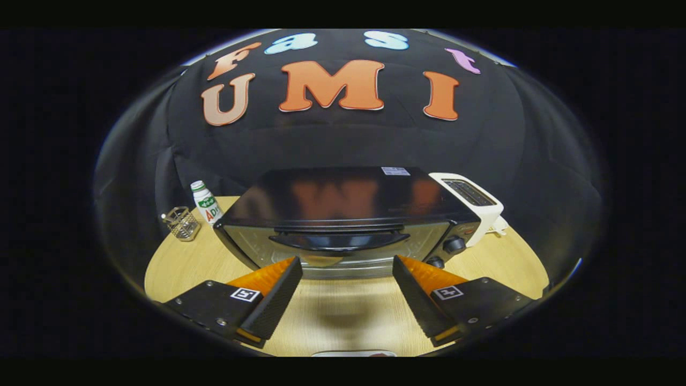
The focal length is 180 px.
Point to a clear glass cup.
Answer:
[182,222]

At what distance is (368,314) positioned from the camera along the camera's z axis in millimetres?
255

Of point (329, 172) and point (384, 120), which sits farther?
point (384, 120)

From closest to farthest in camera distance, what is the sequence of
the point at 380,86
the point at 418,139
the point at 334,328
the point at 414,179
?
the point at 334,328, the point at 414,179, the point at 380,86, the point at 418,139

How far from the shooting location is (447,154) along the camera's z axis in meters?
0.659

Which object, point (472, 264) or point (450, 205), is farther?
point (472, 264)

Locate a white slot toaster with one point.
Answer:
[474, 201]

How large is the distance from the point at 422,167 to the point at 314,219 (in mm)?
633

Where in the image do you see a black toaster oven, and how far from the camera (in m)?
(343, 206), 0.237 m

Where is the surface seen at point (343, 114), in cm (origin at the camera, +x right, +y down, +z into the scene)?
(-1.5, -36.3, 58.2)

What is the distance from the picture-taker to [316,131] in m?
0.617

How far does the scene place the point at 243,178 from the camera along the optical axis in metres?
0.723

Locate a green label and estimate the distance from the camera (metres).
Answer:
(206, 204), 0.399 metres

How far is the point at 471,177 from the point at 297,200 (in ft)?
2.758

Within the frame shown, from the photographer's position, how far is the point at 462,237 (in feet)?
0.711

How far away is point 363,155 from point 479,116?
2.025 ft

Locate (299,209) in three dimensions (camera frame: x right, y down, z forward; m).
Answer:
(-0.065, 0.014, 0.231)

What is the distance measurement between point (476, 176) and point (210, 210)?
1.120 metres

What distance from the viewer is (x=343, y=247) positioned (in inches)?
7.20

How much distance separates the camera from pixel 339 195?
267mm

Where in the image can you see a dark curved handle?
(338, 240)

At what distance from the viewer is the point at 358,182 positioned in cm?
31.1

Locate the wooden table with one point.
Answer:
[509,268]
